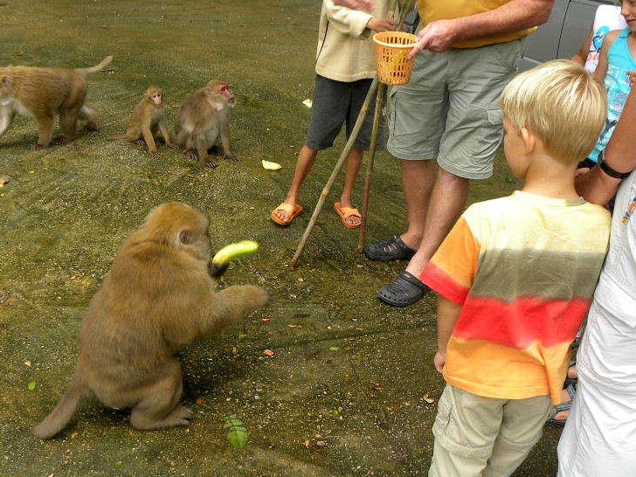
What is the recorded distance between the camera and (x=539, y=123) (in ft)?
6.96

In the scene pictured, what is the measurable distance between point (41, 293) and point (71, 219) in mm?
953

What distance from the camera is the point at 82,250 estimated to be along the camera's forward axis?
15.1ft

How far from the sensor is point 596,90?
6.88 ft

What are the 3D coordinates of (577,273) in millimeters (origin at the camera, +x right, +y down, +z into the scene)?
(860, 117, 2185)

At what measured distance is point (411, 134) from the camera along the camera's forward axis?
14.1 feet

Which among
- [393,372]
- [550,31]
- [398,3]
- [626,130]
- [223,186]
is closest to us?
[626,130]

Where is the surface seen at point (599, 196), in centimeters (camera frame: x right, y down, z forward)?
(95, -14, 222)

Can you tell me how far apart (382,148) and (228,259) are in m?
2.89

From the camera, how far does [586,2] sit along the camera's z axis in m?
6.33

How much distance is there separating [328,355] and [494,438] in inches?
58.8

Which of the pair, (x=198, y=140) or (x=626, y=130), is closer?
(x=626, y=130)

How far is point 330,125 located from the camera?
4904mm

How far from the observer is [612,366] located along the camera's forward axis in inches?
83.5

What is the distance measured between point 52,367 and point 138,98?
4450 mm

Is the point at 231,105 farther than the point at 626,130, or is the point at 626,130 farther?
the point at 231,105

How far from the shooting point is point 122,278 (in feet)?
10.3

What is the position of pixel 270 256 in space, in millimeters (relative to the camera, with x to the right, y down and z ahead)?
(-343, 129, 4736)

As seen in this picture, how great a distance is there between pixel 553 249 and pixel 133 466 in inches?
82.7

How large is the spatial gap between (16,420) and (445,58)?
306 centimetres

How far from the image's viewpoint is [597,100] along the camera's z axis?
6.84 ft

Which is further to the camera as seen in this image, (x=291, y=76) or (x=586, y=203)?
(x=291, y=76)

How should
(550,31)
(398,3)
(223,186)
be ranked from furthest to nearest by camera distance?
(550,31)
(223,186)
(398,3)
